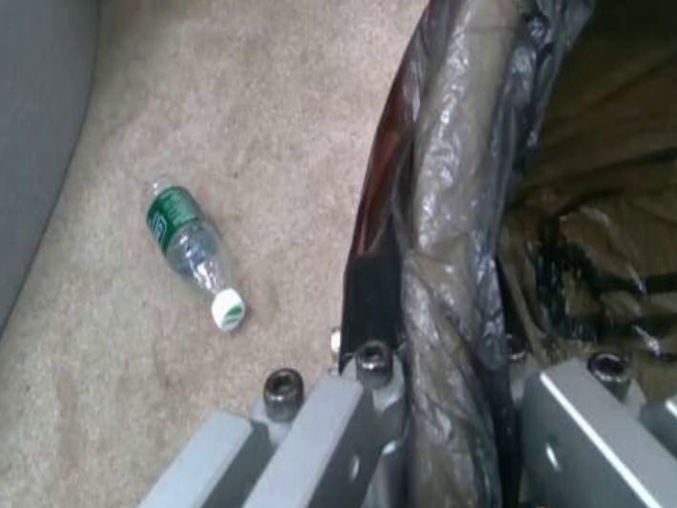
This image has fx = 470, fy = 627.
1. Has the point at <6, 403> got more than 1000 millimetres of space between it and the camera? Return a boolean.
false
2. Does the small green-labelled bottle near <194, 250> lie farther from the camera than the point at <221, 10>? Return a boolean.
false
3. At what distance from the camera does the point at <47, 315> appear?
Its depth is about 621 millimetres.
4. Work out how far the point at <204, 189> is from the camera's viewpoint.
It's 665 millimetres away.
5. What's the camera's distance to the point at <7, 334>?
About 615 millimetres.
